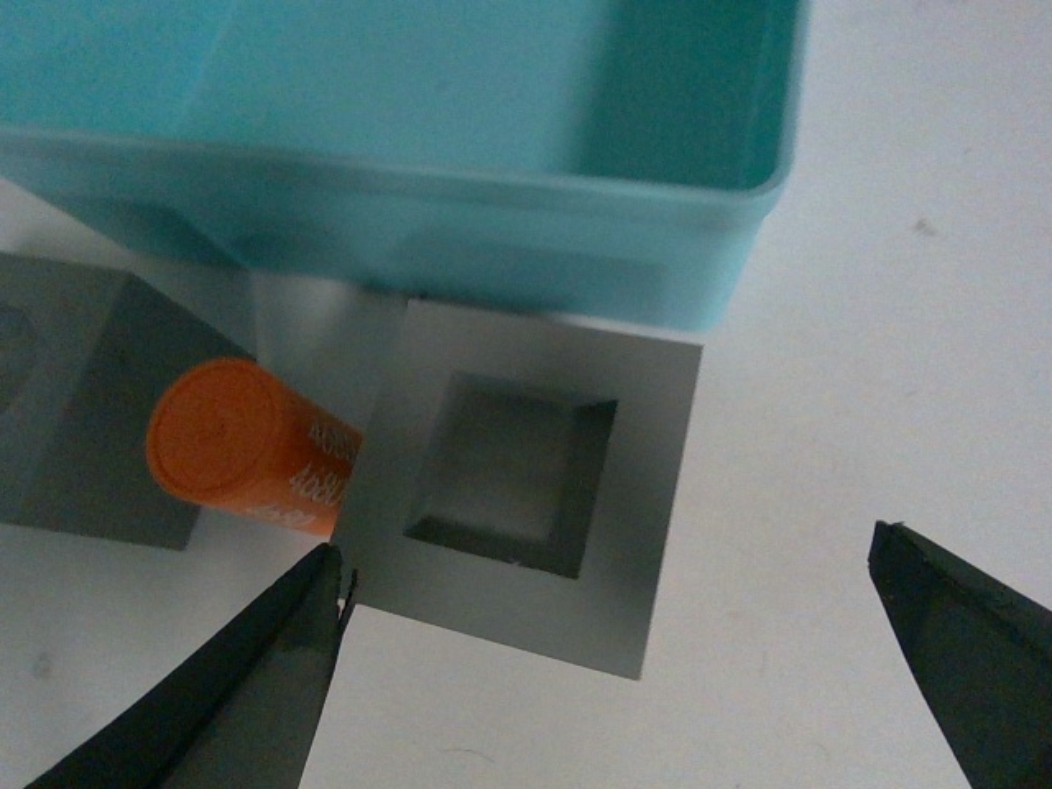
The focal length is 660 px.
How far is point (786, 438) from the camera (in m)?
0.253
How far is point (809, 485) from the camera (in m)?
0.246
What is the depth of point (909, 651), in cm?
9.3
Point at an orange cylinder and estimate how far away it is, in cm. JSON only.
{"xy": [239, 444], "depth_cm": 19.7}
